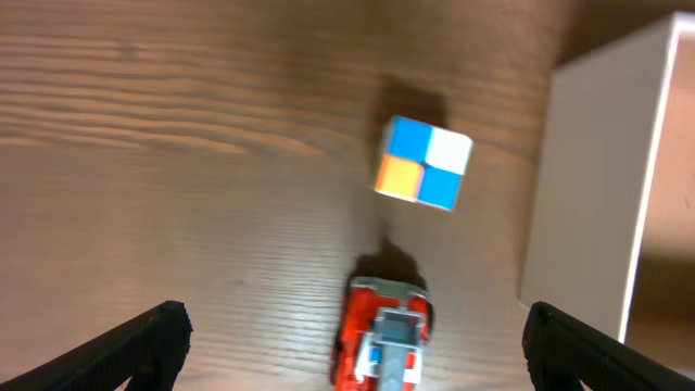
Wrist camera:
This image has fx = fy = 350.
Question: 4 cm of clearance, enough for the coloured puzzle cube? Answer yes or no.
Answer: no

